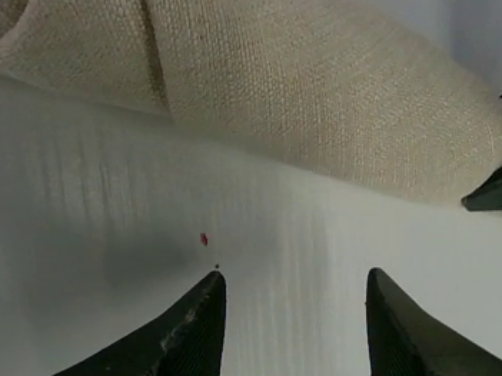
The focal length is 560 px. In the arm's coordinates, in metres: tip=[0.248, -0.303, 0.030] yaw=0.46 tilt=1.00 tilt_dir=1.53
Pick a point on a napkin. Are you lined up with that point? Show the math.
Napkin: at (261, 53)
Spot straight below the gripper: (244, 272)
Error right in the image ≈ -0.019 m (measured parallel to the ground, though from here the point appears right of the landing spot)
Error up in the image ≈ 0.055 m
Image right, in the arm's axes = (cos(yaw), sin(yaw)) = (cos(0.46), sin(0.46)) = (0.896, 0.444)
Image up, in the arm's axes = (-sin(yaw), cos(yaw)) = (-0.444, 0.896)
Move = error right × image right + error up × image up = -0.019 × (0.896, 0.444) + 0.055 × (-0.444, 0.896) = (-0.041, 0.041) m
New position = tip + move = (0.248, -0.303) + (-0.041, 0.041) = (0.207, -0.262) m
Distance to move = √((-0.041)² + 0.041²) = 0.058 m
Lined up (within 0.02 m)? 0.058 ≥ 0.02, so no
